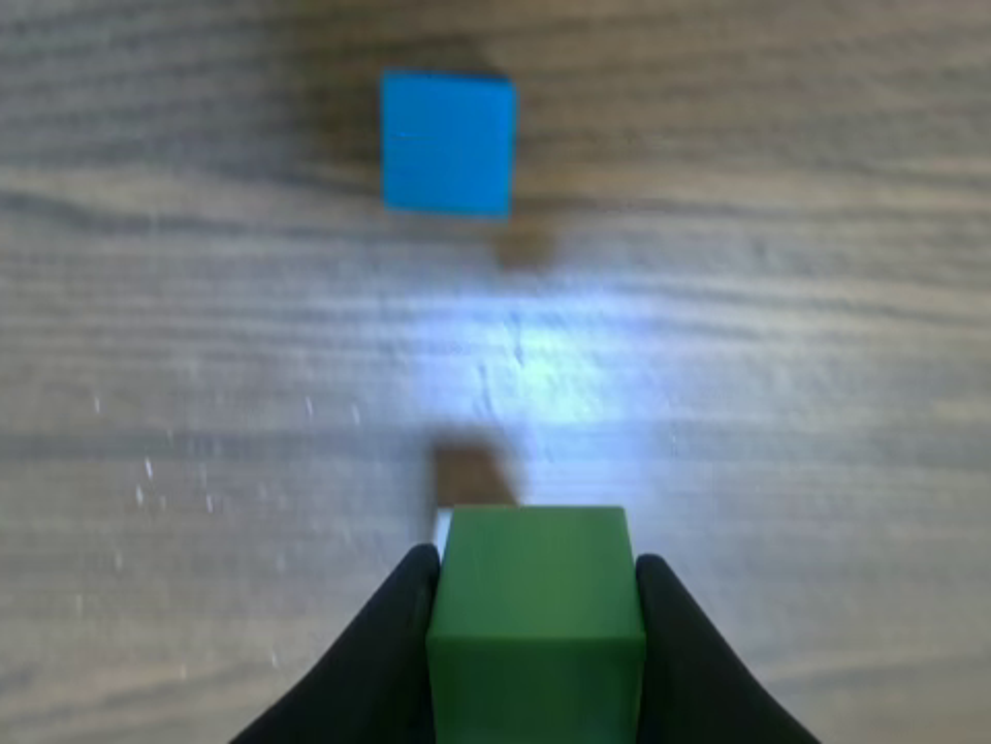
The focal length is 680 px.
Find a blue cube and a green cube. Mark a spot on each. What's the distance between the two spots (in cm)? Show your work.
Blue cube: at (446, 112), depth ≈ 13.5 cm
Green cube: at (533, 637), depth ≈ 7.5 cm
Offset in the image plane ≈ 8.4 cm
Depth offset = 13.5 - 7.5 = 6.0 cm
Distance = sqrt(offset in the image plane^2 + depth offset^2) = sqrt(8.4^2 + 6.0^2) = 10.3 cm
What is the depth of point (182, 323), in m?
0.181
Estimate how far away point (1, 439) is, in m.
0.193
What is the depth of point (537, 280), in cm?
17.8
